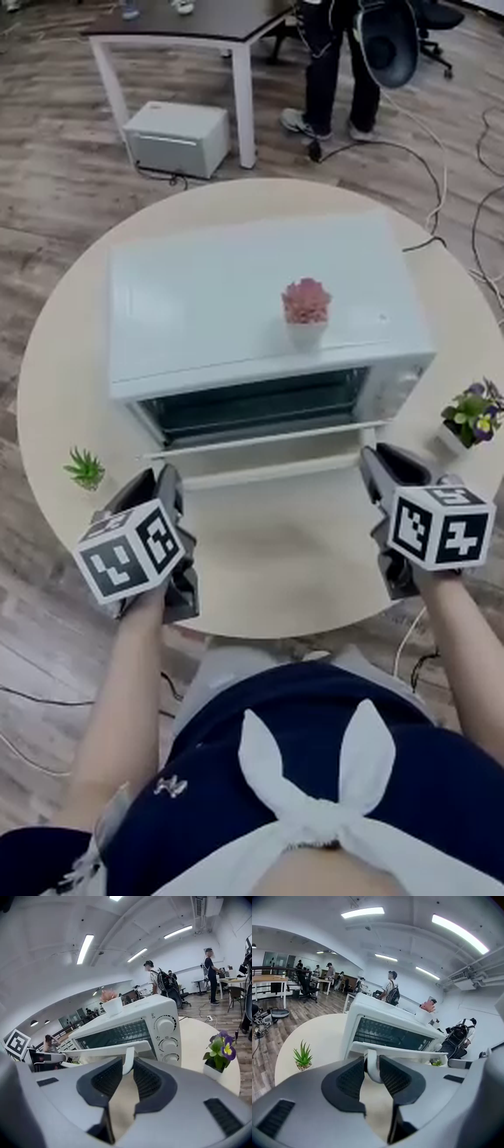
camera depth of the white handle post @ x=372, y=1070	10 cm
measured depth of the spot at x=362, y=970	452 cm
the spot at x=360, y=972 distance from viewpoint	457 cm
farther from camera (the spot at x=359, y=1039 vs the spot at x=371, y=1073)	the spot at x=359, y=1039
